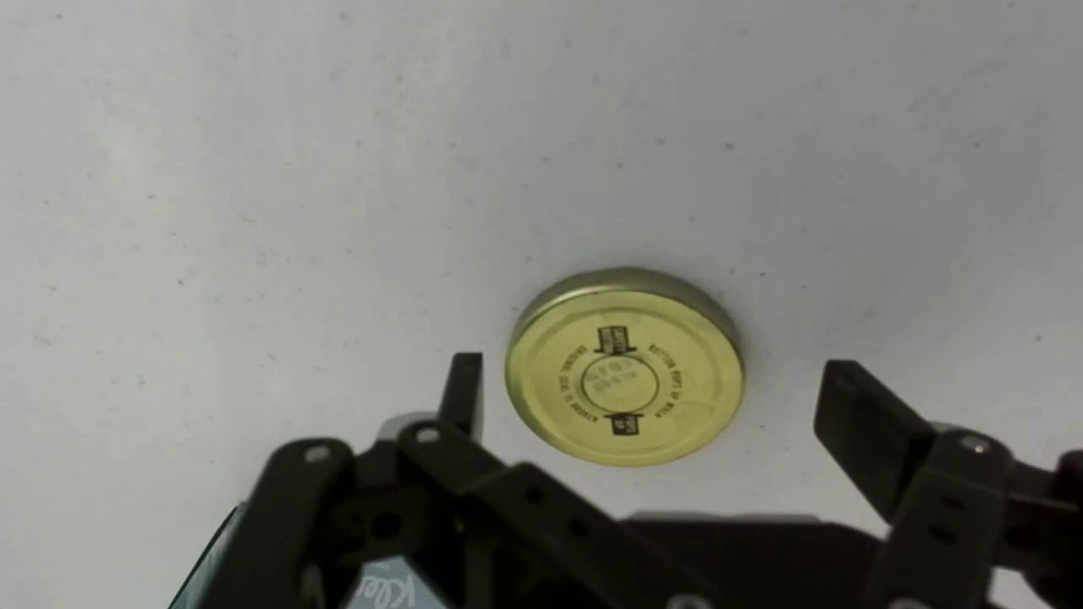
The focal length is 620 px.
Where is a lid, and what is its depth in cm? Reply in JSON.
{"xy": [622, 370], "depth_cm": 17.2}
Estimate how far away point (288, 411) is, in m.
0.214
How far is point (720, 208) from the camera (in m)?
0.150
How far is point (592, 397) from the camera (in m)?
0.179
